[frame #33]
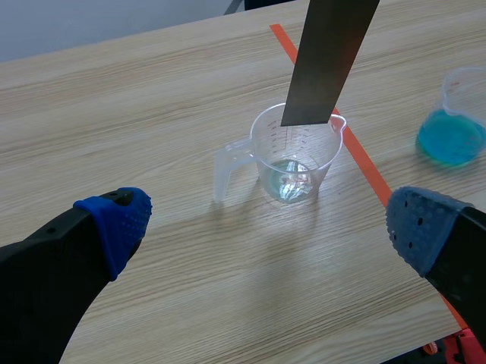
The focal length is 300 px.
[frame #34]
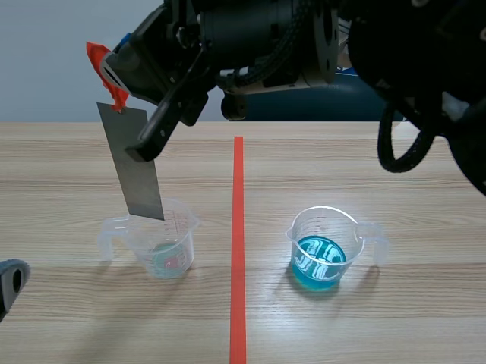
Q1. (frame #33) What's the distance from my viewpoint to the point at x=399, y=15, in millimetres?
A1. 546 millimetres

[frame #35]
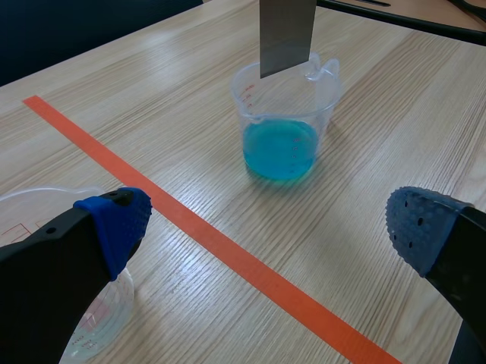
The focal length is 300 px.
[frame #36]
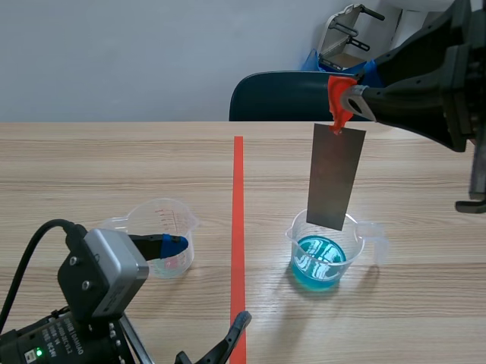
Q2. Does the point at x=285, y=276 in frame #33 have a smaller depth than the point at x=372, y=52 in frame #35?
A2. yep

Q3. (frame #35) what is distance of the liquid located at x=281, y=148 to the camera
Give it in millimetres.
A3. 259 millimetres

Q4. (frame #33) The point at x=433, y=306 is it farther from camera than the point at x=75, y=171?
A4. nope

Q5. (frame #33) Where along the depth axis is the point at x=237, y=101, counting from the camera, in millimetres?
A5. 450 millimetres

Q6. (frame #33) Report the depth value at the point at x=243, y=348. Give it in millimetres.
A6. 287 millimetres

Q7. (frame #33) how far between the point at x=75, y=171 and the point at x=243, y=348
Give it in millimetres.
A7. 307 millimetres

